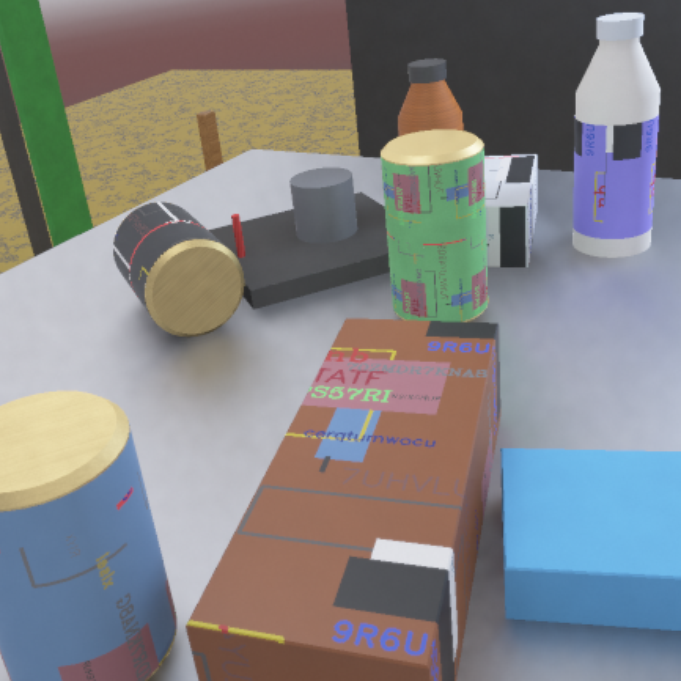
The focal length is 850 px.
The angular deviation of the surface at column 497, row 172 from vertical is 90 deg.
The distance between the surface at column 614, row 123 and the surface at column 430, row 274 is 17.8 centimetres.
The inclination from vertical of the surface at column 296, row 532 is 90 deg.
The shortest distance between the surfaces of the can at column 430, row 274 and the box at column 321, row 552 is 9.6 centimetres.
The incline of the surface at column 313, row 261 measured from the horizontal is 0 deg.
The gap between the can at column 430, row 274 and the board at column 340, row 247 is 4.4 centimetres.
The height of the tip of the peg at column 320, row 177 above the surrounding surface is 4.8 centimetres.
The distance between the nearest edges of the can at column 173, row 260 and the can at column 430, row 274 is 10.4 centimetres.
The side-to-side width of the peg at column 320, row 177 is 5.2 centimetres.
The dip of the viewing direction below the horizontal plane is 29 deg.
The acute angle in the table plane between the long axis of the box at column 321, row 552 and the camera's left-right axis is 76 deg.
